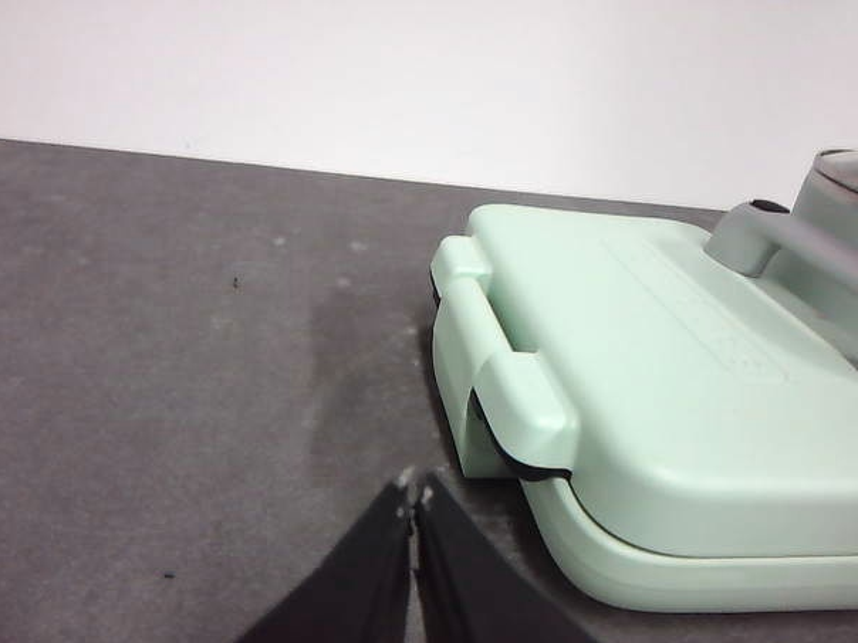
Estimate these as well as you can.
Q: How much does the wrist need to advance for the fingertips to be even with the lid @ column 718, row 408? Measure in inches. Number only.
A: 3.8
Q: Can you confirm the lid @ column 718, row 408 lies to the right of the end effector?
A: Yes
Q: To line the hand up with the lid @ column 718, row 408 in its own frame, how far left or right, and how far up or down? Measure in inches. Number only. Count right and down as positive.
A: (4.4, 1.3)
